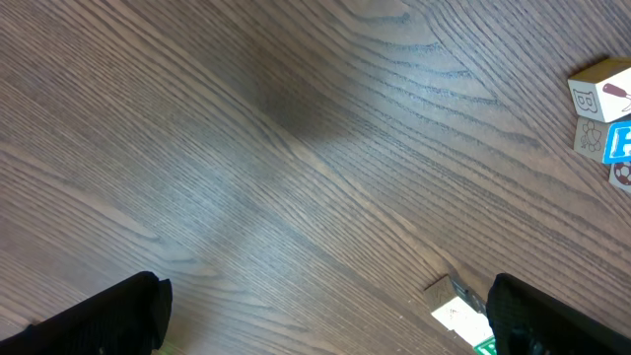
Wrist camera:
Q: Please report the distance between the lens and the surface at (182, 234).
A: ~30.2 cm.
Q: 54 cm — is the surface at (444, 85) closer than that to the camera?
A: Yes.
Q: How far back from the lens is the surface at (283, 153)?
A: ~26.6 cm.
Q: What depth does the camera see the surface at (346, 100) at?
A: ~24.7 cm.
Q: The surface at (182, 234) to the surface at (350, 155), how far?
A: ~17.5 cm.
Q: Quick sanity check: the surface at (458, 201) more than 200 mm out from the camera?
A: Yes.
